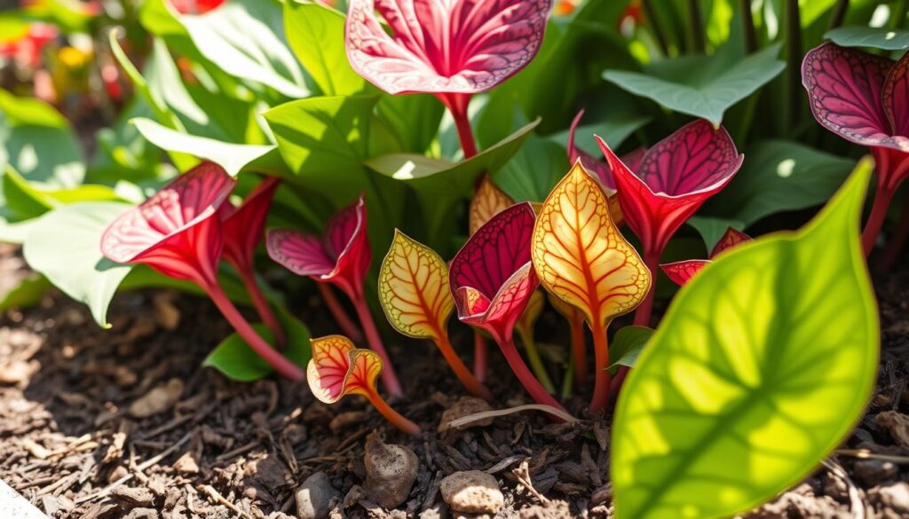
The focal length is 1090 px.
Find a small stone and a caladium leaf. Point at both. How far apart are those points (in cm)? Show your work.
Small stone: pixel (388, 472), depth ≈ 67.1 cm
Caladium leaf: pixel (588, 262), depth ≈ 60.2 cm
Difference in the image plane ≈ 17.3 cm
Depth difference = 67.1 − 60.2 = 6.9 cm
Straight-line distance = √(difference in the image plane² + depth difference²) = √(17.3² + 6.9²) = 18.6 cm
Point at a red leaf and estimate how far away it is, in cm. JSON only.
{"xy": [673, 180], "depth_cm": 67.8}
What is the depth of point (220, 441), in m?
0.762
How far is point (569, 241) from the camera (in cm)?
59.3
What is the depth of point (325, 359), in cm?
66.2
